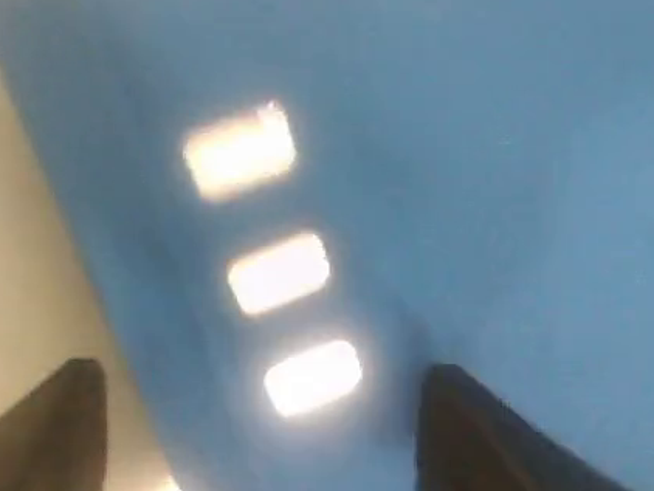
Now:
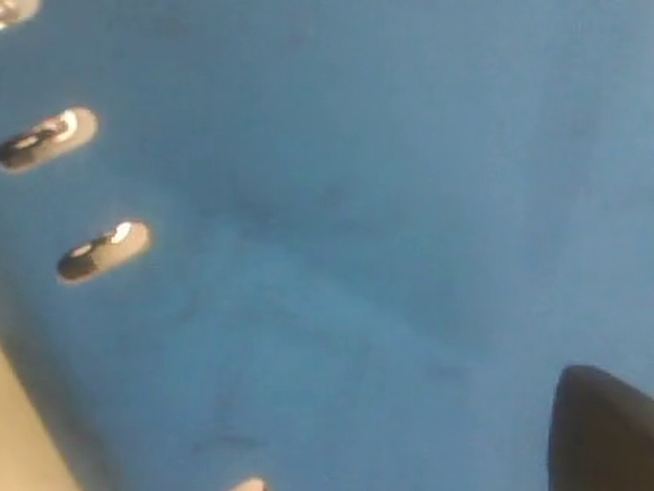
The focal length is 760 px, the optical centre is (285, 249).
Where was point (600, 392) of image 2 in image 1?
on the gripper
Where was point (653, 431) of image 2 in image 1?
on the gripper
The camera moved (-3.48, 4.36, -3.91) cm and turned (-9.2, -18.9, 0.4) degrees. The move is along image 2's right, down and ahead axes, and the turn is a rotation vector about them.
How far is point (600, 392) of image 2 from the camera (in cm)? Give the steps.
Same point in image 1: it moves with the camera, so can't triangulate
Estimated depth ≈ 11.1 cm
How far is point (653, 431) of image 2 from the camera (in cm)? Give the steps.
Same point in image 1: it moves with the camera, so can't triangulate
Estimated depth ≈ 9.8 cm
